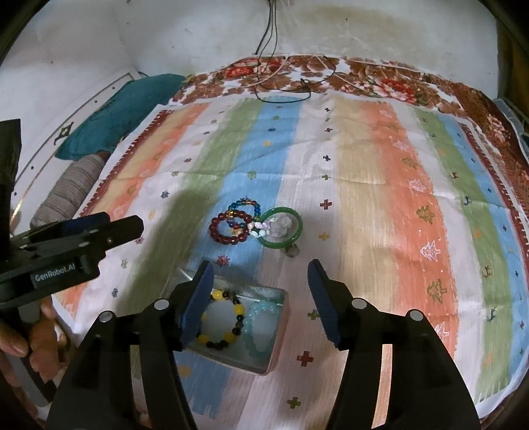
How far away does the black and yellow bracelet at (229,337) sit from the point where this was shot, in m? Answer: 0.224 metres
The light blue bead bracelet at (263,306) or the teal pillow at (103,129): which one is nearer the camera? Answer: the light blue bead bracelet
